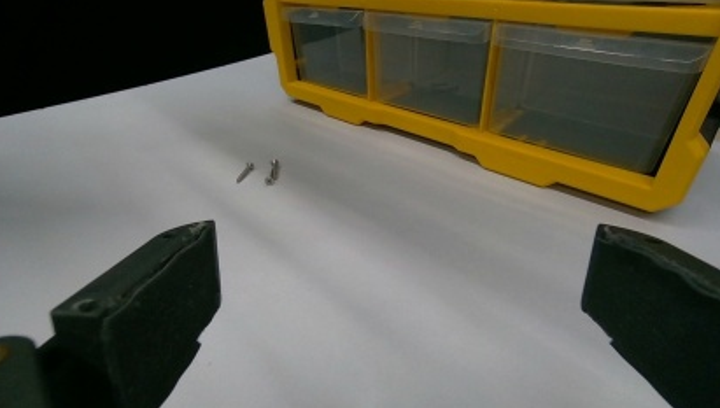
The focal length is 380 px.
Q: Checking: how far is pixel (424,387) from the cabinet at (519,161) in centimetres?
A: ~18.3 cm
Q: Distance from camera: which is greater, pixel (190,251) or the cabinet at (519,161)?
A: The cabinet at (519,161)
Q: Need the farther of pixel (274,196) and pixel (628,21) from the camera.
A: Pixel (274,196)
Q: Under 9 cm from the camera, pixel (566,230)? True or false?
A: False
Q: Where along the depth axis is pixel (424,387), counting from the camera in centimetres?
A: ~15.8 cm
Q: How far away from the viewer does pixel (615,34) sit in centimetres?
A: ~20.9 cm
